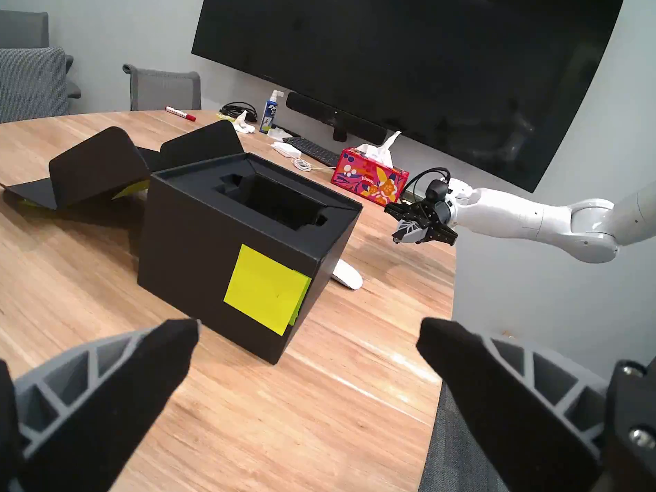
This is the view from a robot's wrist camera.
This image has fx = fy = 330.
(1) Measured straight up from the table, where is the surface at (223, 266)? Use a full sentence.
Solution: Relative to the table, the height of the surface at (223, 266) is 9.7 centimetres.
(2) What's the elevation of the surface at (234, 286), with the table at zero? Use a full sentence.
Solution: The surface at (234, 286) is 7.9 centimetres above the table.
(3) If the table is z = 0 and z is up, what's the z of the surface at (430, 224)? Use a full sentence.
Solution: Relative to the table, the height of the surface at (430, 224) is 13.6 centimetres.
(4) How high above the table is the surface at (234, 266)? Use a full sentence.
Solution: Relative to the table, the height of the surface at (234, 266) is 10.4 centimetres.
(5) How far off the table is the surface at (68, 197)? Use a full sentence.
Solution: The surface at (68, 197) is 6.7 centimetres above the table.
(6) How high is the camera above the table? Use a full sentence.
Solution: The lens's height over the table is 30.9 centimetres.
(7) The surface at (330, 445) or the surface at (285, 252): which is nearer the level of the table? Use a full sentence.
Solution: Of the surface at (330, 445) and the surface at (285, 252), the surface at (330, 445) is lower.
